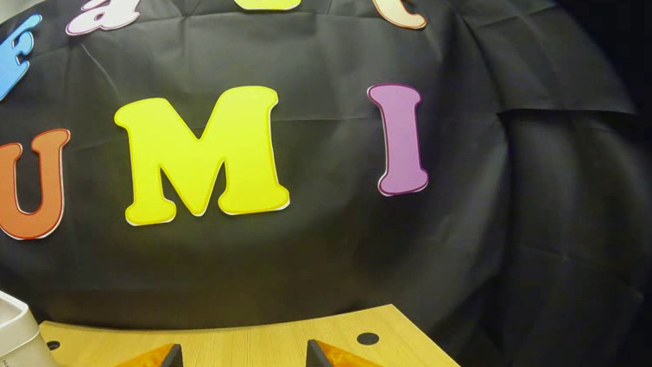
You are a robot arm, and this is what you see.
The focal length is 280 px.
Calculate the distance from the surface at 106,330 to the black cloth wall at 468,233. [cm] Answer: ~111.1 cm.
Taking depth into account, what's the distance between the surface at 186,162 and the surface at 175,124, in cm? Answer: ~10.0 cm.
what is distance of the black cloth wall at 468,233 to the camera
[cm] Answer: ~78.1 cm.
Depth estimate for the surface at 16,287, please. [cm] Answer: ~32.1 cm.
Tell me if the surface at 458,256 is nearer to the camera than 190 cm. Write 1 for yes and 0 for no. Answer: 1
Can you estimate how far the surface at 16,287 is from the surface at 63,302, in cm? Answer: ~18.1 cm.
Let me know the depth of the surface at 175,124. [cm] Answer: ~50.9 cm.
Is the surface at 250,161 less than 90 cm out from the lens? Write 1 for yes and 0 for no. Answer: 1
